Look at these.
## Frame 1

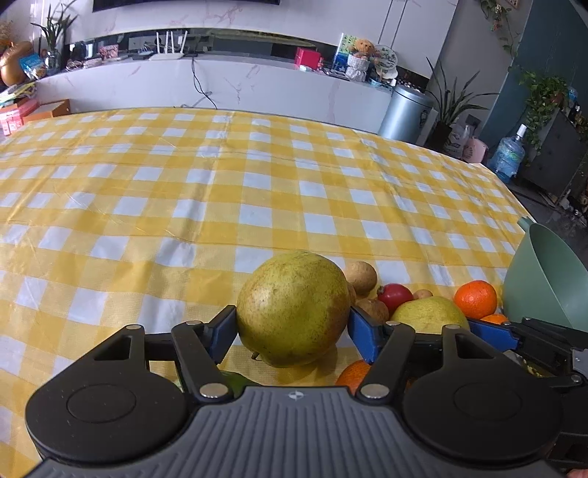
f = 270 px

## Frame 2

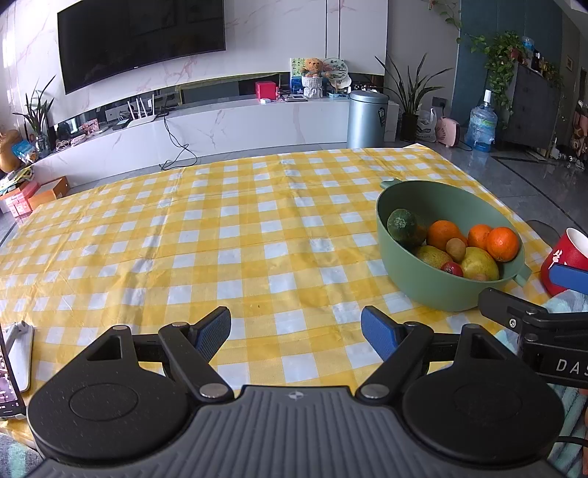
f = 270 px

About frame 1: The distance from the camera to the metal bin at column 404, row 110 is 1.35 m.
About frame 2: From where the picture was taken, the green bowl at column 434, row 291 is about 0.24 m away.
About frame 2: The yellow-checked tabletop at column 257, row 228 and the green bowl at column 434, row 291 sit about 0.26 m from each other.
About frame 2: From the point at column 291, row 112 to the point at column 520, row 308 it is 1.77 m.
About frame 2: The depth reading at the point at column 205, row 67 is 1.50 m.
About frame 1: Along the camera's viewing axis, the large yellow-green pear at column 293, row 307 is 0.12 m out.
